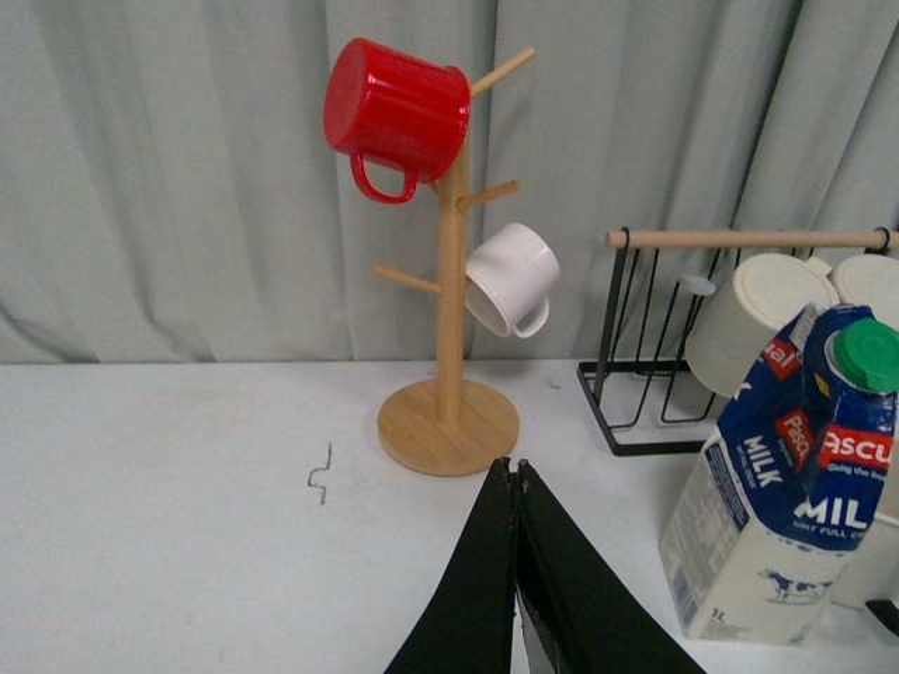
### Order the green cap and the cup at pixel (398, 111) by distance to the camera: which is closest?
The green cap.

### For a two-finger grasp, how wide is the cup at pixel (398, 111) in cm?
8.6 cm.

